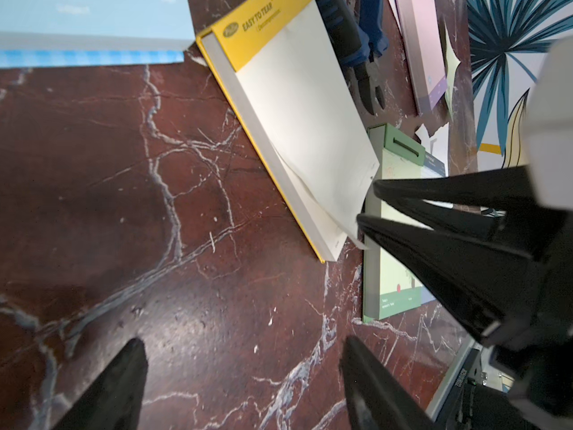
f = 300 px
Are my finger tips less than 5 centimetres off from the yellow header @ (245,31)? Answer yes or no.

No

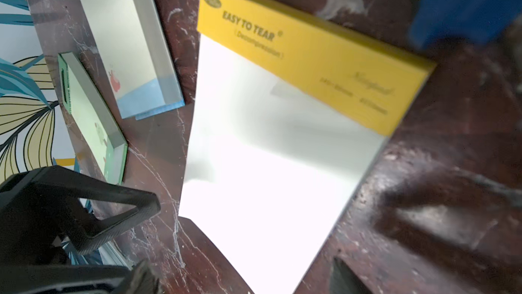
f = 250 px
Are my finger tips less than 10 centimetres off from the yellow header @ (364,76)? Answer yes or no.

Yes

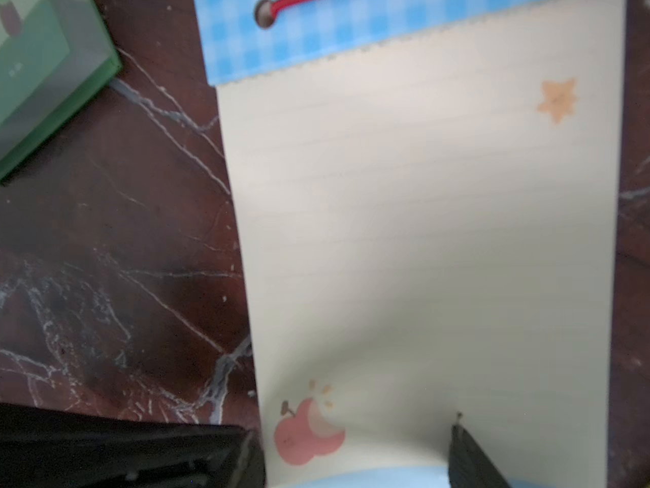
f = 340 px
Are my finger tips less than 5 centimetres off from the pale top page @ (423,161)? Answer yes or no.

No

